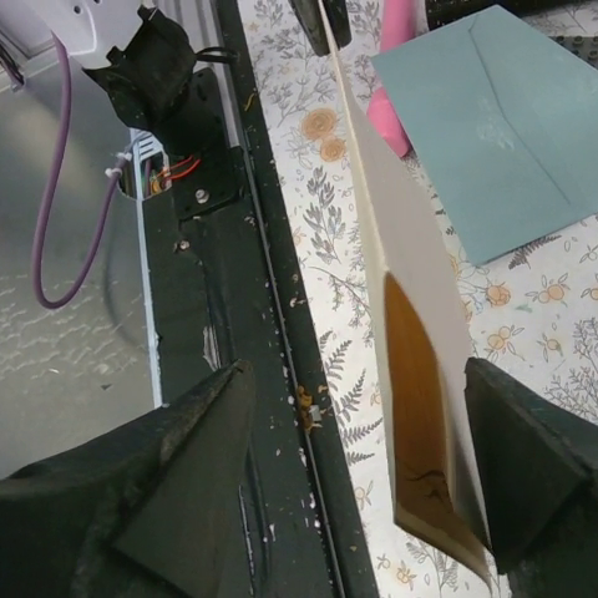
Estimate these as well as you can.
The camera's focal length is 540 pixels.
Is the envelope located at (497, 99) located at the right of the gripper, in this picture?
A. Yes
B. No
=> A. Yes
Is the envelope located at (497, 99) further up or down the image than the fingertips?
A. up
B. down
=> A. up
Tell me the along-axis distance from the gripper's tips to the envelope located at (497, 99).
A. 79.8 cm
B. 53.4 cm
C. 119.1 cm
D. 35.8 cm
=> D. 35.8 cm
